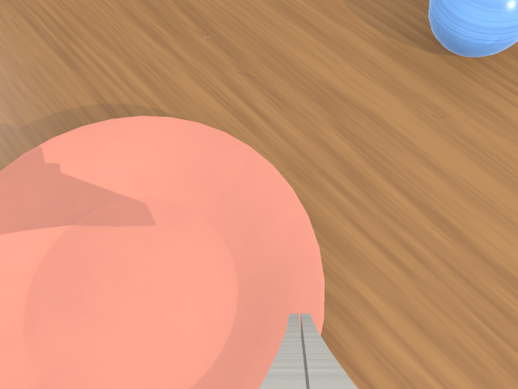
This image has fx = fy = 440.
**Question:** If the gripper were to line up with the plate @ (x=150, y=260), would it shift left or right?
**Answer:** Hmm, left.

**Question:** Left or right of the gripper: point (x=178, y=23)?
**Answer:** Left, I think.

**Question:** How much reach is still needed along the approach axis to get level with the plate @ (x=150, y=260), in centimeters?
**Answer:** Roughly 7.2 cm.

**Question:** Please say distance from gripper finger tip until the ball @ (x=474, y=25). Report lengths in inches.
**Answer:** 7.6 in away.

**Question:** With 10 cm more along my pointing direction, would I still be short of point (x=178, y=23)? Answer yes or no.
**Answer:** Yes

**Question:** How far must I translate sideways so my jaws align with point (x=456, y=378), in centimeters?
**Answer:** About 7.2 cm to the right.

